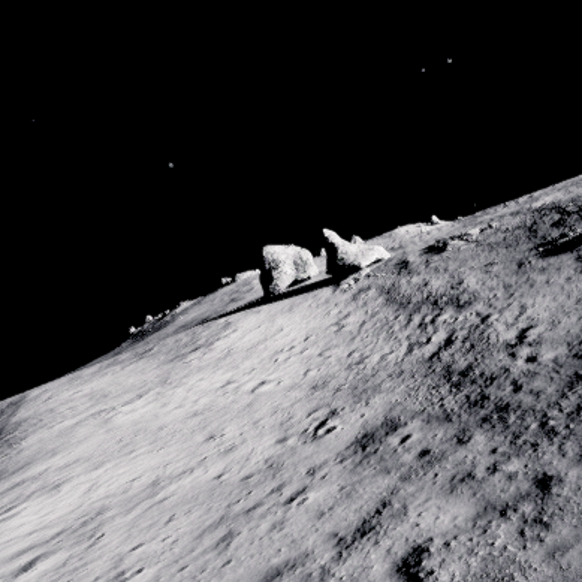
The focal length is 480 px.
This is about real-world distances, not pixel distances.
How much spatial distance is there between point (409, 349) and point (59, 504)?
17.8m

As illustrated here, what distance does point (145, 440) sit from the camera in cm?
2474

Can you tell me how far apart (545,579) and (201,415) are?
2219 centimetres

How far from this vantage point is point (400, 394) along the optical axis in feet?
67.0

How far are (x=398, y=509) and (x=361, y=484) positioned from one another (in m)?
2.28

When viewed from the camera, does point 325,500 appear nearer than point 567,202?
Yes

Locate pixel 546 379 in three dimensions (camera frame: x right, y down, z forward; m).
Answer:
(8.05, 2.68, 15.34)

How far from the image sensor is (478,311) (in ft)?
94.1

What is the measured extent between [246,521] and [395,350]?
676 inches

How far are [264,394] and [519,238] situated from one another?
25303mm

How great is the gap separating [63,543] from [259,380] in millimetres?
16484

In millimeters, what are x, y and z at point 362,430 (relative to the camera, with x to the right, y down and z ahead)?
(2530, 4687, 17419)

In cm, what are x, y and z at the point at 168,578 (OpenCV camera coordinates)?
(-248, 577, 1091)

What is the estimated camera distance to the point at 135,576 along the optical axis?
1155 cm

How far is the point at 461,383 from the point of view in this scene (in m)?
18.8

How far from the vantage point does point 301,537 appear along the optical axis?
34.8ft

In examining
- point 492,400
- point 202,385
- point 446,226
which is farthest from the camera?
point 446,226

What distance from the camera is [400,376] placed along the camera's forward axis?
913 inches

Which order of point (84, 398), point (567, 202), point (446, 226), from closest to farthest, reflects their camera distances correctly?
point (84, 398), point (567, 202), point (446, 226)

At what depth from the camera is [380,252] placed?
5252 centimetres

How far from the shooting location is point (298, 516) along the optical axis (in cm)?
1179

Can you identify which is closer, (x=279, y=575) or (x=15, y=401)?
(x=279, y=575)
